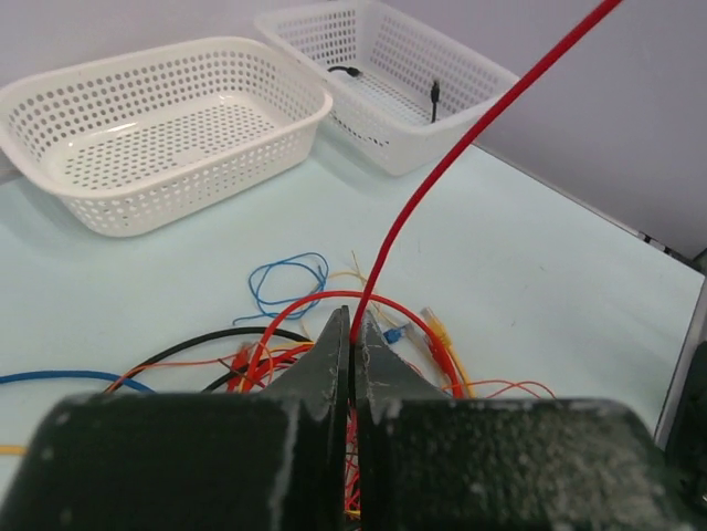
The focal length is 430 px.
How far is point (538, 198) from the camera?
0.622 m

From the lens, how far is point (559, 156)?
686mm

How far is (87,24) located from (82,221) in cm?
24.3

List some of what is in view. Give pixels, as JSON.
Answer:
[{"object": "thin red cable", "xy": [442, 166]}]

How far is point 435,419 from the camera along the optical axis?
33 mm

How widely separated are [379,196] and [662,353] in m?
0.377

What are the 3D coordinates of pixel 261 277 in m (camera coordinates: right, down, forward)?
(-0.103, 0.009, 0.462)

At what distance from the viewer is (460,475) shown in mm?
31

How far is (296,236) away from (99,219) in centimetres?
20.2

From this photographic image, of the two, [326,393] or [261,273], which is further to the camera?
[261,273]

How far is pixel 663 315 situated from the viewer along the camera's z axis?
0.514m

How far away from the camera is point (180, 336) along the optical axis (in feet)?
1.330

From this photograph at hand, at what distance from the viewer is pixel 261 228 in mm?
507

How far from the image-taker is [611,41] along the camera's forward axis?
1.850 feet

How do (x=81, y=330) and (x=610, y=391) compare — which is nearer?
(x=81, y=330)

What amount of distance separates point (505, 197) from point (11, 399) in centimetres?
59.6

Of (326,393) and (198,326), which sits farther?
(198,326)

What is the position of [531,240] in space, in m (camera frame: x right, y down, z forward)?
(0.228, -0.037, 0.562)
